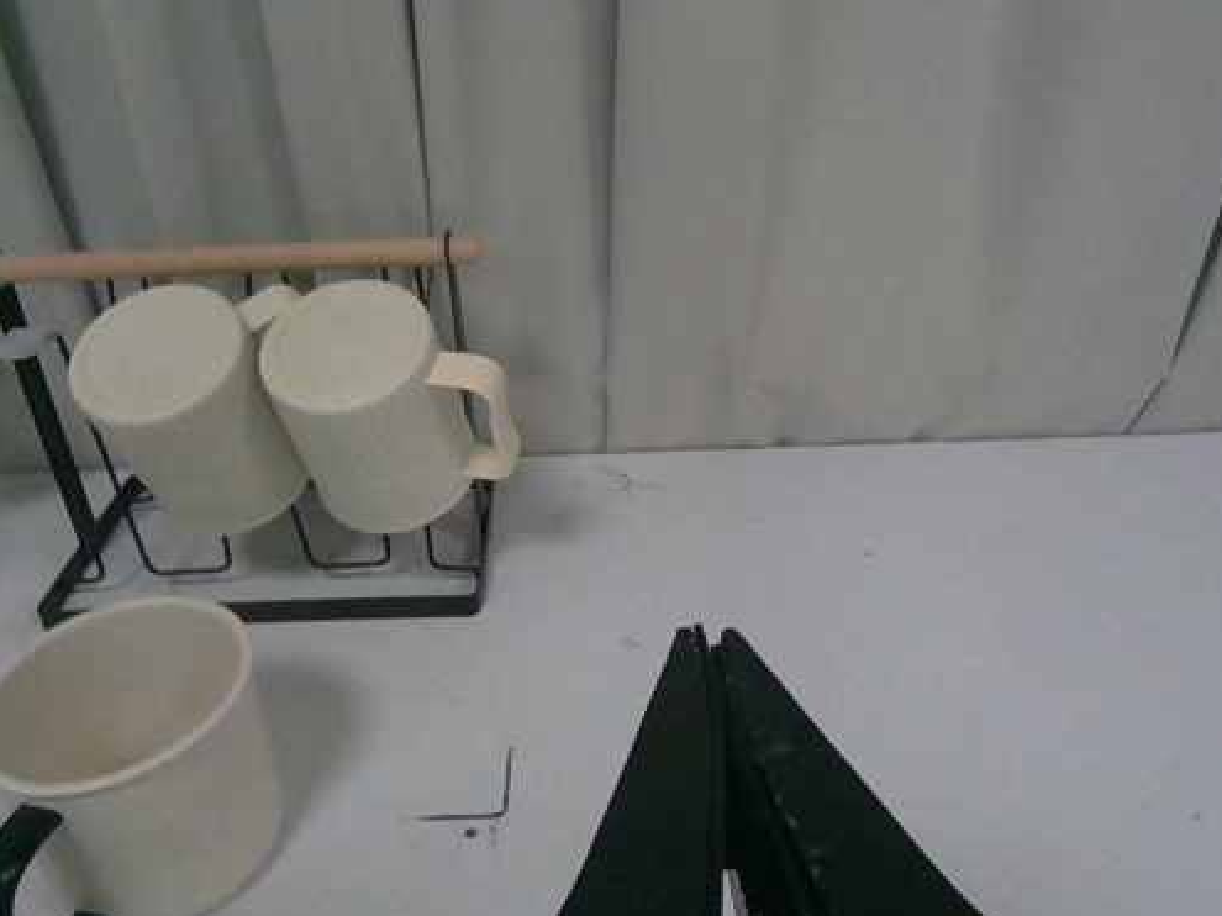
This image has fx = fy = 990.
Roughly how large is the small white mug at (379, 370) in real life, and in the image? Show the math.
Physical size: about 11.7 cm
Opposite edges: (337, 285), (448, 508)
Apparent size = sqrt((448 - 337)^2 + (508 - 285)^2) = 249 px
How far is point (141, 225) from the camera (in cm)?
53.7
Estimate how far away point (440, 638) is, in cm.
49.1
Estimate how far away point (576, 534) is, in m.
0.57
